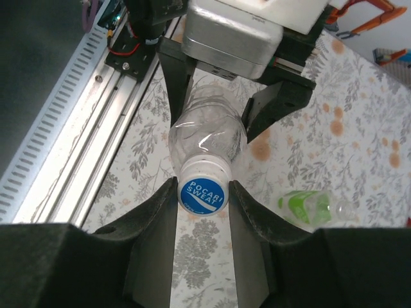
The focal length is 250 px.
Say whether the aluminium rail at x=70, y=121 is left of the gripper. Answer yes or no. yes
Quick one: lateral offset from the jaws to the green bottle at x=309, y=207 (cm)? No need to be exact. right by 17cm
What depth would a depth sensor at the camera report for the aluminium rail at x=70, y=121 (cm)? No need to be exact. 41cm
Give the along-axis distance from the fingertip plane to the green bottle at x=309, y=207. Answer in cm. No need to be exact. 12cm
